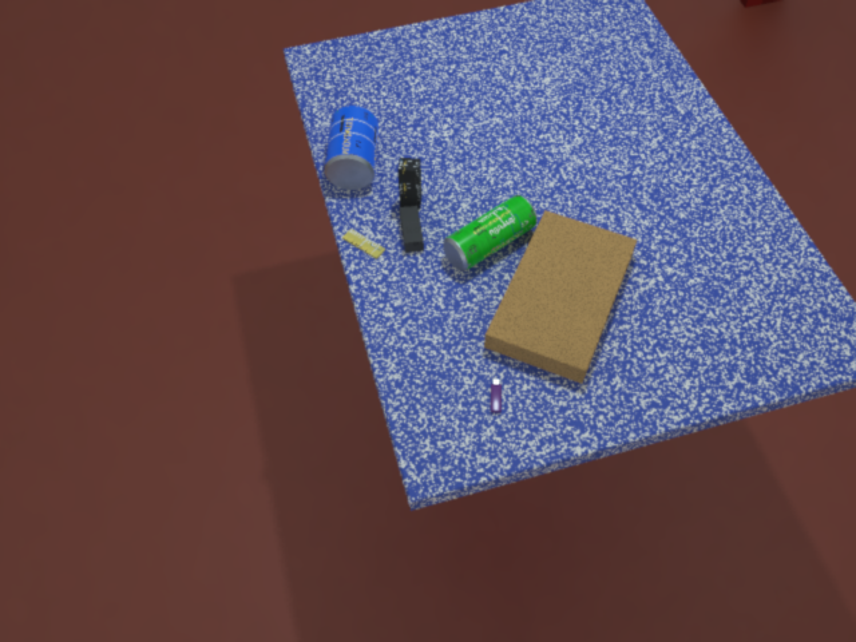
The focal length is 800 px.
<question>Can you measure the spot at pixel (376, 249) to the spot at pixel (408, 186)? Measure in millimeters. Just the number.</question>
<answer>101</answer>
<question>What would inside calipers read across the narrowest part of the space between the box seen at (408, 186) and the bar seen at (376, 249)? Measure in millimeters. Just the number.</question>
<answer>73</answer>
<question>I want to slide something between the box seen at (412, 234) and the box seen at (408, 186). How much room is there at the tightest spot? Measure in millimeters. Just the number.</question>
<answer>9</answer>
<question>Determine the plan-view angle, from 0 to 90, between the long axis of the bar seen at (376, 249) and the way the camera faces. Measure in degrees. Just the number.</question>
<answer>52</answer>
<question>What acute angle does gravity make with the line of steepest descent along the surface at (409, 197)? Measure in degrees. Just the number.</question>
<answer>0</answer>
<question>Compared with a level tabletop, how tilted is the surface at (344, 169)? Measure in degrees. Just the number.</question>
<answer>90</answer>
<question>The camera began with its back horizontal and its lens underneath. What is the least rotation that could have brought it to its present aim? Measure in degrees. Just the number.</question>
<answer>33</answer>
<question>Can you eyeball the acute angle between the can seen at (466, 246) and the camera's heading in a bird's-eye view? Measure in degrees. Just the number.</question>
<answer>54</answer>
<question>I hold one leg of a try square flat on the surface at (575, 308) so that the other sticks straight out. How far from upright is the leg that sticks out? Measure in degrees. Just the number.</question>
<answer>0</answer>
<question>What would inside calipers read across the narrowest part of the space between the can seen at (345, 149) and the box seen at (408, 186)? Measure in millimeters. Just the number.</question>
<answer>42</answer>
